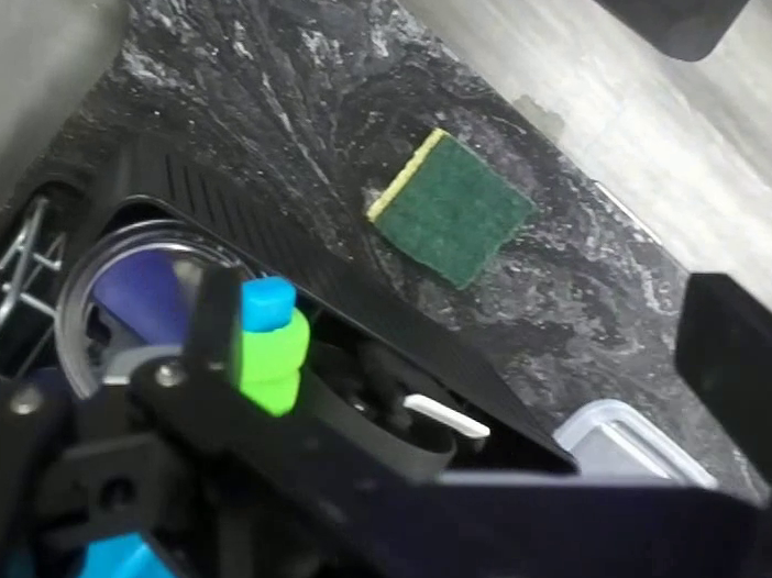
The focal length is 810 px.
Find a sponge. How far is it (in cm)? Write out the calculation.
Pixel: (452, 209)
Endpoints: (410, 256), (488, 165)
Size in pixels = √((488 − 410)² + (256 − 165)²) = 120 px
Physical size ≈ 7.2 cm
Depth = focal length × physical size / size in pixels = 810 × 7.2 / 120 = 48.6 cm
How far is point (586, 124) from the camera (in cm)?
153.5
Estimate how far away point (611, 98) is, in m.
1.531
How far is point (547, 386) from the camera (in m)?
0.563
